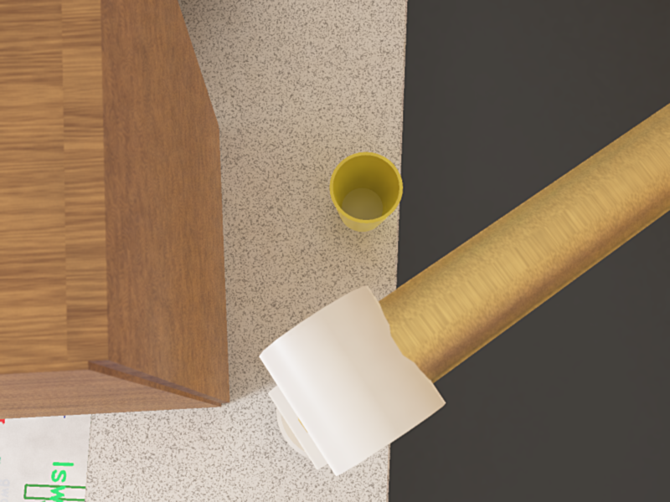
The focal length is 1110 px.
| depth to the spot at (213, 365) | 0.935 m. |
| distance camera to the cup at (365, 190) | 1.115 m. |
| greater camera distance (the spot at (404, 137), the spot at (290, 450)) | The spot at (404, 137). |
